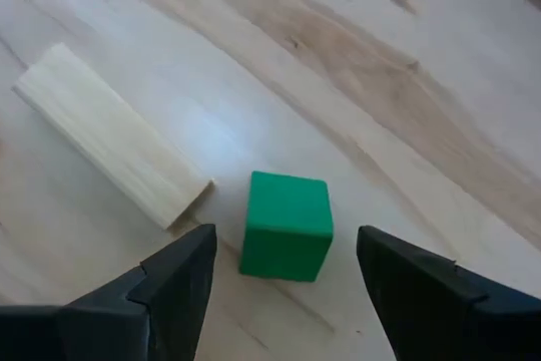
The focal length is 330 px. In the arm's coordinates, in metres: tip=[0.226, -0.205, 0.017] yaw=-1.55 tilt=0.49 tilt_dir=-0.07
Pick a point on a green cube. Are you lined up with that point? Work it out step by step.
Green cube: at (286, 226)
Spot straight below the gripper: (290, 237)
Gap right in the image: about -0.002 m
Gap up in the image: about 0.004 m
Image right, in the arm's axes = (cos(yaw), sin(yaw)) = (cos(-1.55), sin(-1.55)) = (0.021, -1.000)
Image up, in the arm's axes = (-sin(yaw), cos(yaw)) = (1.000, 0.021)
Move = gap right * image right + gap up * image up = -0.002 * (0.021, -1.000) + 0.004 * (1.000, 0.021) = (0.004, 0.002) m
New position = tip + move = (0.226, -0.205) + (0.004, 0.002) = (0.230, -0.203) m
Distance to move = sqrt(0.004^2 + 0.002^2) = 0.004 m
Lined up (within 0.02 m)? 0.004 < 0.02, so yes
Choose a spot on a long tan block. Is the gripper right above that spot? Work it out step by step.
Long tan block: at (113, 150)
Spot straight below the gripper: (290, 237)
Gap right in the image: about -0.064 m
Gap up in the image: about 0.032 m
Image right, in the arm's axes = (cos(yaw), sin(yaw)) = (cos(-1.55), sin(-1.55)) = (0.021, -1.000)
Image up, in the arm's axes = (-sin(yaw), cos(yaw)) = (1.000, 0.021)
Move = gap right * image right + gap up * image up = -0.064 * (0.021, -1.000) + 0.032 * (1.000, 0.021) = (0.031, 0.065) m
New position = tip + move = (0.226, -0.205) + (0.031, 0.065) = (0.257, -0.140) m
Distance to move = sqrt(0.031^2 + 0.065^2) = 0.072 m
Lined up (within 0.02 m)? 0.072 >= 0.02, so no
